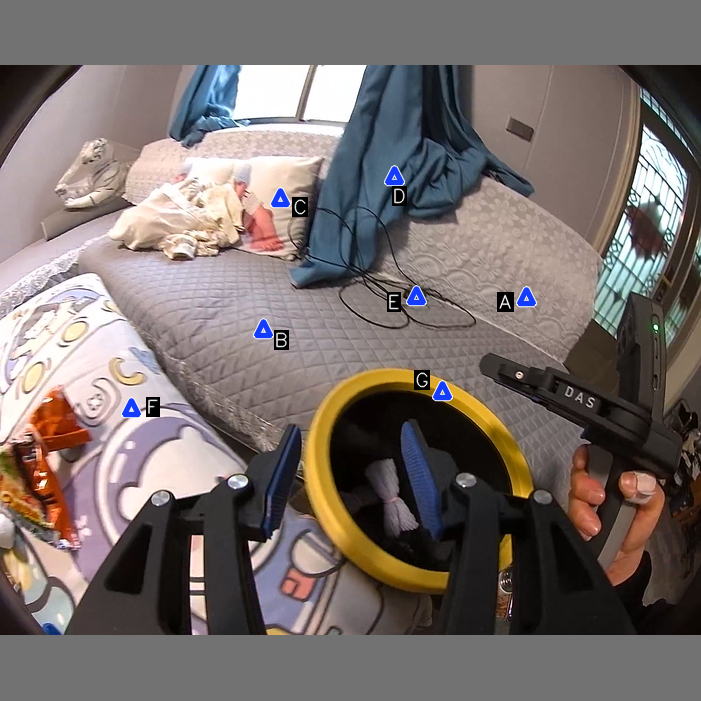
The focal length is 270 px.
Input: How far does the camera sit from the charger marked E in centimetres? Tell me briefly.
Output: About 76.5 cm from the camera.
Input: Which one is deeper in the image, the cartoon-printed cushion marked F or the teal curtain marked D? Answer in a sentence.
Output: That would be the teal curtain.
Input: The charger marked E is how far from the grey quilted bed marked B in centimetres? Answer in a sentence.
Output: My estimate is 47.1 cm.
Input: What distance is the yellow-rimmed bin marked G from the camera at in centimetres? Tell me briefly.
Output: Approximately 35.3 cm.
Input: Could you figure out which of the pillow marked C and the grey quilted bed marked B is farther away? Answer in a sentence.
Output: It would be the pillow.
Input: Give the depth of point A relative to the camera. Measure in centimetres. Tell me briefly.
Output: 73.1 cm.
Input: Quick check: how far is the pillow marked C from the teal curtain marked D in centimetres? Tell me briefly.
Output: Approximately 37.2 cm.
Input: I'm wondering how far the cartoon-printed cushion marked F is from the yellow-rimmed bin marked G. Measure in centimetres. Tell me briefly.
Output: Close to 36.8 cm.
